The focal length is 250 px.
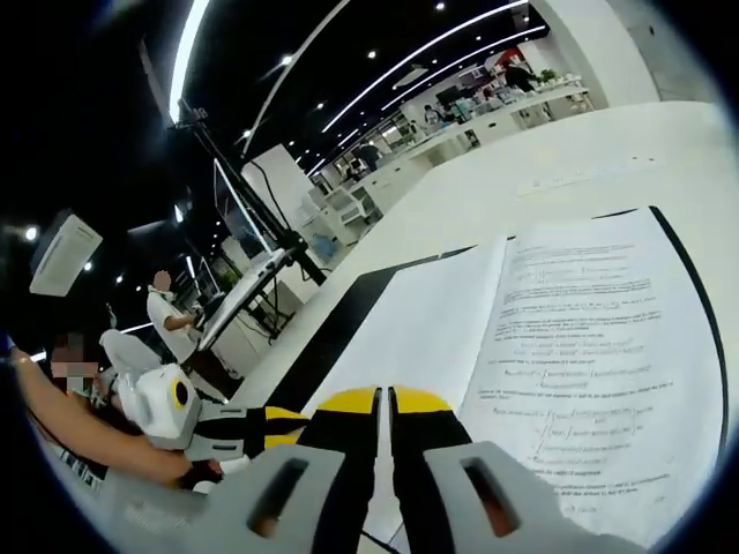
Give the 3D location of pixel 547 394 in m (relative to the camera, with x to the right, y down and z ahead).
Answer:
(0.099, 0.066, 0.107)

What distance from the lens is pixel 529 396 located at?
0.12 meters

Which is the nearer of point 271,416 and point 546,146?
point 271,416

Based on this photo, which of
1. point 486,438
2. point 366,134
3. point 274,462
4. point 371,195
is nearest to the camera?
point 274,462

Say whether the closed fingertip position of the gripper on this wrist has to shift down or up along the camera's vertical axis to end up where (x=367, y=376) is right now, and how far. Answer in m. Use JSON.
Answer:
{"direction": "down", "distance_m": 0.033}

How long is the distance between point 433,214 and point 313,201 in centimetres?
350.2

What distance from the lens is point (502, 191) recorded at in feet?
1.25

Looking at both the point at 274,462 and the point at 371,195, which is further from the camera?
the point at 371,195

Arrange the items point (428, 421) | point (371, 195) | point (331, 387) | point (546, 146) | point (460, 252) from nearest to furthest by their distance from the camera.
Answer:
point (428, 421)
point (331, 387)
point (460, 252)
point (546, 146)
point (371, 195)

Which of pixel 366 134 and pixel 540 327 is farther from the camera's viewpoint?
pixel 366 134

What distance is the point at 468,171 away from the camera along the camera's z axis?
2.016 ft

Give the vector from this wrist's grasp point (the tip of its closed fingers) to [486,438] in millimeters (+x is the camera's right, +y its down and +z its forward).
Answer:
(59, 30, -14)

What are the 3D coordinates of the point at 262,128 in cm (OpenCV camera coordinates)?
(-211.7, -279.6, 342.3)

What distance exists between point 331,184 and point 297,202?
151.9cm

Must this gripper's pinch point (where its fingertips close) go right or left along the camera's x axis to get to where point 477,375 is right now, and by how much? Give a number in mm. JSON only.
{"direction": "right", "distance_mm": 65}

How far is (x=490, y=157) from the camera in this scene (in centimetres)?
60.4

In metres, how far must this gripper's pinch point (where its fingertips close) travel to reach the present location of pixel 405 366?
0.09

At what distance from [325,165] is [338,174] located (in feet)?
1.56

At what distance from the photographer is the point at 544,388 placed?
0.11 meters

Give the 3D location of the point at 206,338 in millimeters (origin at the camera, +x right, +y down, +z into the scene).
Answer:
(-334, 110, 376)

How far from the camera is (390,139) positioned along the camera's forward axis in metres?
5.21

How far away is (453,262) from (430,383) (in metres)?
0.17

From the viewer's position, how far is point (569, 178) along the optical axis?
0.27m

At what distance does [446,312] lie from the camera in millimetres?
234

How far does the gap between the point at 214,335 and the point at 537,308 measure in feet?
1.64

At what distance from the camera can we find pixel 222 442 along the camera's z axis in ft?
0.53

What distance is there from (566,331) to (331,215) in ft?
11.58
